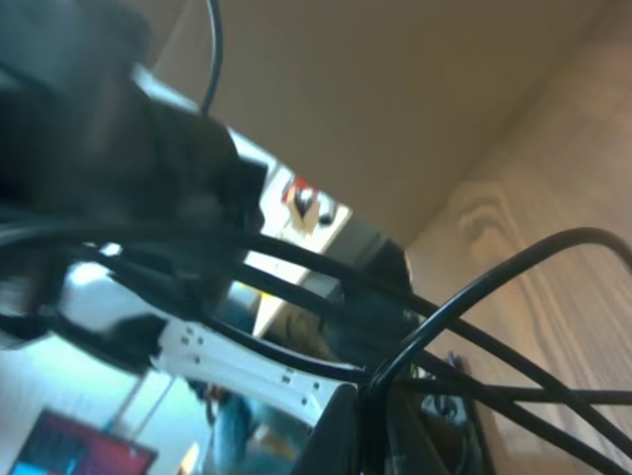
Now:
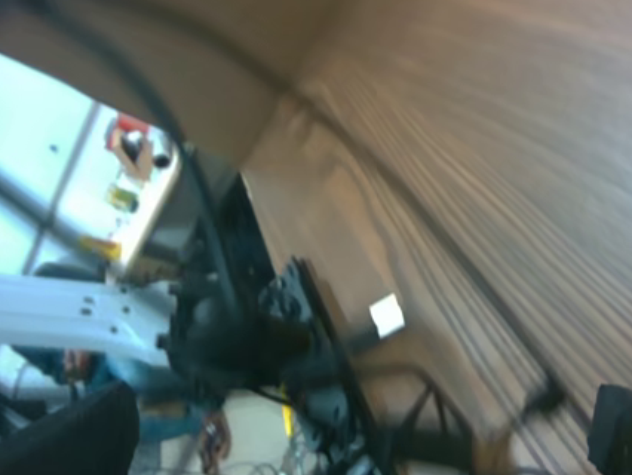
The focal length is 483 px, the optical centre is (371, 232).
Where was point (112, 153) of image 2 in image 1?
[285, 206]
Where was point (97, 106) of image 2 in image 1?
[278, 166]
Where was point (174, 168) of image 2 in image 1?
[335, 227]
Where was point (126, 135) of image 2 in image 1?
[299, 194]
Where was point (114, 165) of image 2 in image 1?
[284, 216]
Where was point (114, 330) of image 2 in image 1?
[305, 401]
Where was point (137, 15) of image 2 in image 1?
[345, 112]
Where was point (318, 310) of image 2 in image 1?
[472, 418]
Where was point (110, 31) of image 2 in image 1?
[321, 124]
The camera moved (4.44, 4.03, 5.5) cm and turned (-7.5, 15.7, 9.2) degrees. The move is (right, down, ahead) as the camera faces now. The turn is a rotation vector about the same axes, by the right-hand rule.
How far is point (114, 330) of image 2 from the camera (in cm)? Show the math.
In image 1: (305, 401)
Lens distortion: small
Without the rotation = (305, 401) rotated by (7.5, -15.7, -9.2) degrees = (192, 361)
Disparity in x = 192 - 114 = 78 px
Pixels from centre = 192 - 371 = -179 px
Depth = (focal length * move right - pixels from centre * move ahead) / disparity = (483 * 4.44 - (-179) * 5.5) / 78 = (2144.52 - (-984.5)) / 78 = 3129.02 / 78 = 40.1 cm
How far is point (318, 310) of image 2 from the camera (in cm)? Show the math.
In image 1: (472, 418)
Lens distortion: small
Without the rotation = (472, 418) rotated by (7.5, -15.7, -9.2) degrees = (359, 338)
Disparity in x = 359 - 318 = 41 px
Pixels from centre = 359 - 371 = -12 px
Depth = (focal length * move right - pixels from centre * move ahead) / disparity = (483 * 4.44 - (-12) * 5.5) / 41 = (2144.52 - (-66)) / 41 = 2210.52 / 41 = 53.9 cm
